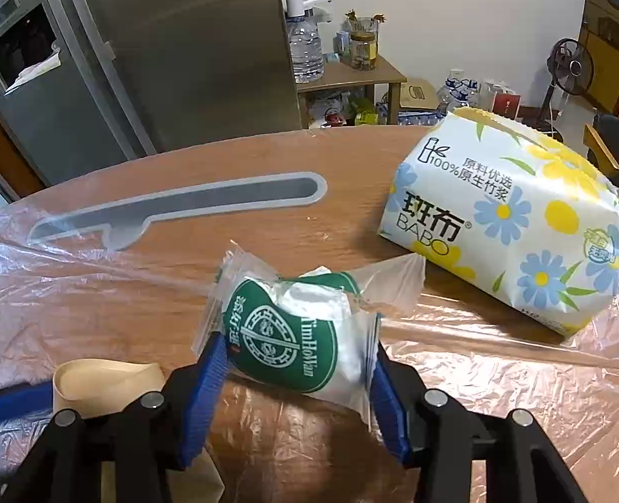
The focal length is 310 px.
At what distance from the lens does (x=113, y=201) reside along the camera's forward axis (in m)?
0.204

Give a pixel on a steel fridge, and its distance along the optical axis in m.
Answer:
(135, 29), 0.497 m

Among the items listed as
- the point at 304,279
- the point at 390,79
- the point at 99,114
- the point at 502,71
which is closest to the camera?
the point at 304,279

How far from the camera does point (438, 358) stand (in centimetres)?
12.3

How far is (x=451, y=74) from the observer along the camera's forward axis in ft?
4.714

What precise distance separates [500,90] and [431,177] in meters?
1.864

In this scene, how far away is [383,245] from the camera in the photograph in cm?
15.9

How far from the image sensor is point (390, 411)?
0.244 feet

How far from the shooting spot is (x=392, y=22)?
45.97 inches

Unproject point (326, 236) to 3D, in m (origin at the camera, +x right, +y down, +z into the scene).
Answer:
(0.009, -0.008, 0.165)

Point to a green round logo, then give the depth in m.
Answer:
(290, 330), 0.094 m

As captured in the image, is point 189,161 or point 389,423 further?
point 189,161

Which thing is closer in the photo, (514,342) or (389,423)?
(389,423)

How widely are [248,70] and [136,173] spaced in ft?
2.036

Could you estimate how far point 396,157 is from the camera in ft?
0.651

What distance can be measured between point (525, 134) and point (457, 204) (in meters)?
0.058

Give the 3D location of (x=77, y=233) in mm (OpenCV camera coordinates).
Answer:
(-179, -16, 190)

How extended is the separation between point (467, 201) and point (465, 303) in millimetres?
51

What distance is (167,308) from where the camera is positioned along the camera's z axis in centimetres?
14.9

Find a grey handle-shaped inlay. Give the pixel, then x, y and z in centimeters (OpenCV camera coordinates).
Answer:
[180,205], at (-8.5, -3.1, 19.1)
